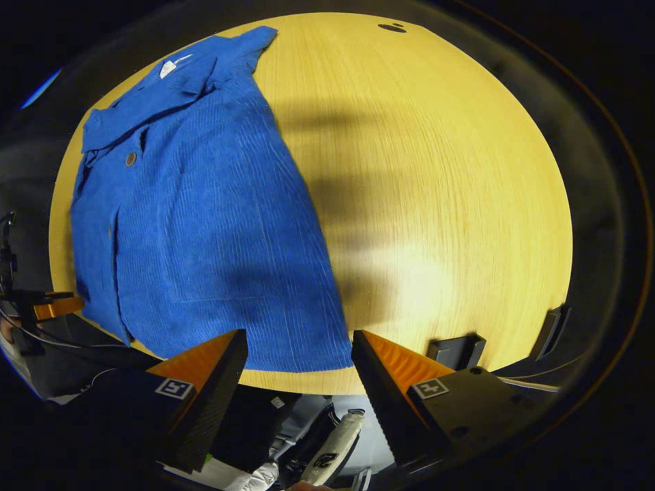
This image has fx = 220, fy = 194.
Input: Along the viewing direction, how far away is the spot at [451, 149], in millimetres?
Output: 160 mm
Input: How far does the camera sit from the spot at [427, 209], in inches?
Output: 6.3 in
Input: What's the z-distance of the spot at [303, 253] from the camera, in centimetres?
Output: 15.8 cm
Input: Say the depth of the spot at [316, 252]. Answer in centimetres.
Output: 15.7 cm
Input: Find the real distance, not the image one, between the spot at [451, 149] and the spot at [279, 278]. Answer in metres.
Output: 0.202 m
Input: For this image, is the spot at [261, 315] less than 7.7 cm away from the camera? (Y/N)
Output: N
